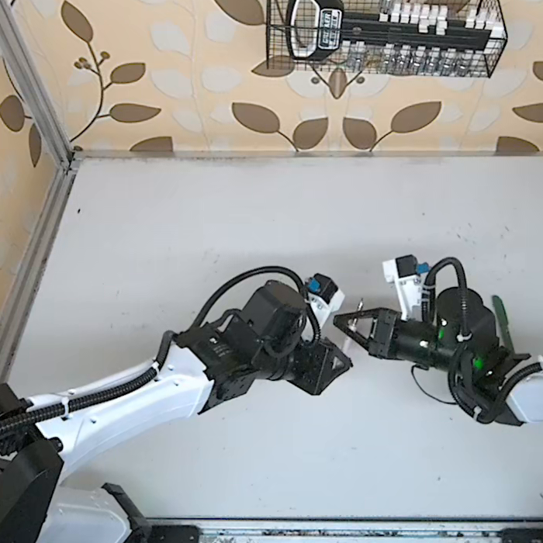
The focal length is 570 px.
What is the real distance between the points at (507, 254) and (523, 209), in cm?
11.9
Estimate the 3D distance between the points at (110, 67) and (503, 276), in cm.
83.6
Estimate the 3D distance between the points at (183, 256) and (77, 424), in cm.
60.7
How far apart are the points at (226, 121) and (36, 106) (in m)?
0.380
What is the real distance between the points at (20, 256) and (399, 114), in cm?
81.1
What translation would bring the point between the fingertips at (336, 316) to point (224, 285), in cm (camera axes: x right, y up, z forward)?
-15.6, 5.4, -6.2
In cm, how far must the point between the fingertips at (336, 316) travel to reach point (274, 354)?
18.6
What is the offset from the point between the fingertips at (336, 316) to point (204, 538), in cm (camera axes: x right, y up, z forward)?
-18.3, -28.7, -6.9
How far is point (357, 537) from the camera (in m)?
0.774
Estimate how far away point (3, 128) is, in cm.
105.2
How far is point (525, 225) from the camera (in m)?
1.106
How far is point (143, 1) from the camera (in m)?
0.994
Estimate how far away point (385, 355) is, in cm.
75.6
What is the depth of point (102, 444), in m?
0.486
